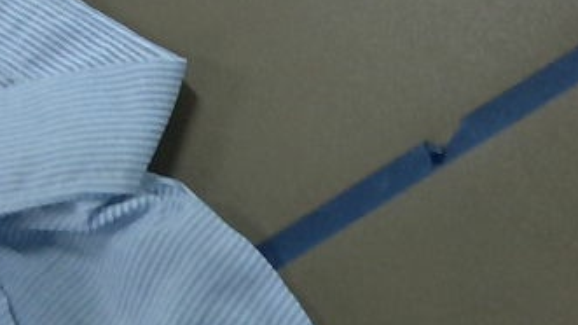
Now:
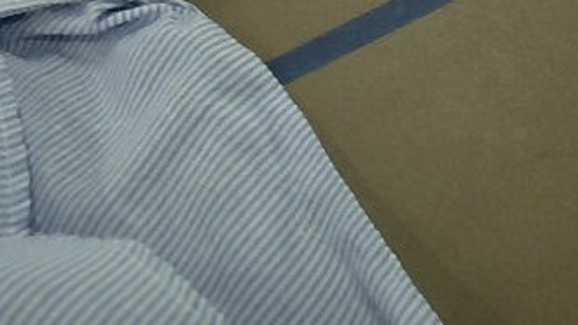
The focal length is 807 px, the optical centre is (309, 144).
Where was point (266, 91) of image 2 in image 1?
[261, 283]
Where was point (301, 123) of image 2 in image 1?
[299, 315]
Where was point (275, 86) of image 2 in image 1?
[269, 275]
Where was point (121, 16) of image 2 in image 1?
[111, 212]
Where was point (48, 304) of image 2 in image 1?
out of view
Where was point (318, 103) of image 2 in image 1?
[315, 289]
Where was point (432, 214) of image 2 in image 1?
out of view
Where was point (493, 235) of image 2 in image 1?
out of view
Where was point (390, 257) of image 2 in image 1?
out of view
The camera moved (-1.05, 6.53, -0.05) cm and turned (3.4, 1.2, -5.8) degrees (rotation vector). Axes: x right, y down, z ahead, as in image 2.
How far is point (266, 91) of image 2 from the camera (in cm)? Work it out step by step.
Same point in image 1: (261, 283)
Lens distortion: small
Without the rotation = (261, 283) rotated by (-3.4, -1.2, 5.8) degrees = (227, 327)
Parallax in y = 327 - 91 = 236 px
Pixels from centre = 327 - 144 = 183 px
Depth = (focal length · move down - pixels from centre · move ahead) / parallax = (807 · 6.53 - 183 · (-0.05)) / 236 = (5269.71 - (-9.15)) / 236 = 5278.86 / 236 = 22.4 cm
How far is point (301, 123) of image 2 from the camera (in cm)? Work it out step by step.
Same point in image 1: (299, 315)
Lens distortion: small
Without the rotation = (299, 315) rotated by (-3.4, -1.2, 5.8) degrees = (262, 363)
Parallax in y = 363 - 123 = 240 px
Pixels from centre = 363 - 144 = 219 px
Depth = (focal length · move down - pixels from centre · move ahead) / parallax = (807 · 6.53 - 219 · (-0.05)) / 240 = (5269.71 - (-10.95)) / 240 = 5280.66 / 240 = 22.0 cm
